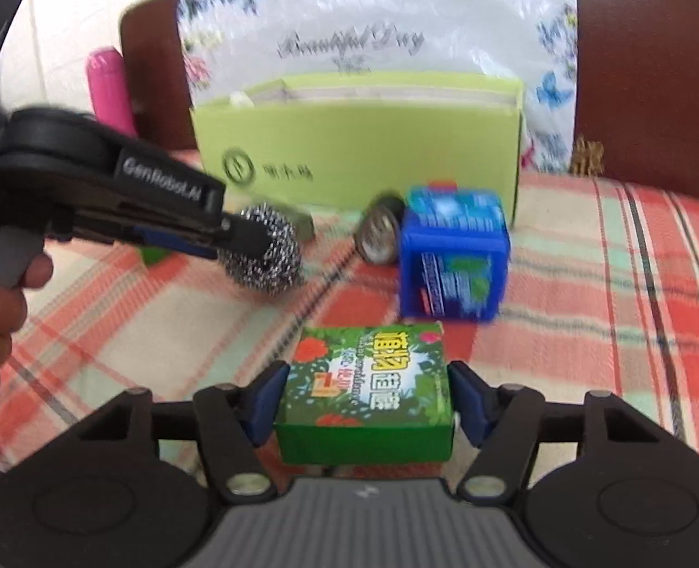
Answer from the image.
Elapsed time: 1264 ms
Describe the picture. Over a plaid-covered table, a gripper holds a small printed box while another hand-held gripper holds a silvery scrubber ball, with a blue package, a toy wheel and a larger open box behind.
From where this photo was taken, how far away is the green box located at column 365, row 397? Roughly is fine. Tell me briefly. 0.11 m from the camera.
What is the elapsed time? 1264 ms
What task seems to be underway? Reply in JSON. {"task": "picking up and moving small objects on a table with two grippers"}
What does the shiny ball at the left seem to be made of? Metallic wire or tinsel-like strands
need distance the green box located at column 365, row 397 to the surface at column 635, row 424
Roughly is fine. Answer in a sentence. I'd say 0.07 m.
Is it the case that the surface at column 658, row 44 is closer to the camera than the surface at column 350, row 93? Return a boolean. true
